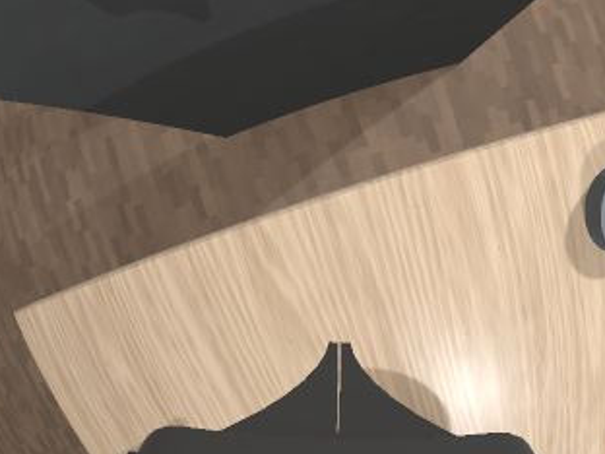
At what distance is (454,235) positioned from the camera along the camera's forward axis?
21.7 cm

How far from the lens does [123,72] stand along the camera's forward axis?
40.4 centimetres

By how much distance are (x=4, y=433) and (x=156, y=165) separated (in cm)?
170.5

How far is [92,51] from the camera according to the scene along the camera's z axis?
0.322m

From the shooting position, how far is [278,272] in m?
0.232

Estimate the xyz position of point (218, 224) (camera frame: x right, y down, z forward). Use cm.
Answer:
(-24.9, -0.9, 114.9)

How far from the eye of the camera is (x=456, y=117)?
1.025 meters

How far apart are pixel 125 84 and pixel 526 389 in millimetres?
521

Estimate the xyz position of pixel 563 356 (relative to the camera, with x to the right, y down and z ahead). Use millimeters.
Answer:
(178, 89, 220)

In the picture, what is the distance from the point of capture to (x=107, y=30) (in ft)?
0.977

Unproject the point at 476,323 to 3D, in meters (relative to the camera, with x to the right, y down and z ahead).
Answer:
(0.107, 0.059, 0.223)

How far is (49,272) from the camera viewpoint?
1253 mm

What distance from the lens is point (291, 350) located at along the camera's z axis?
0.784 ft

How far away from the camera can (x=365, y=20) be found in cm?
49.8
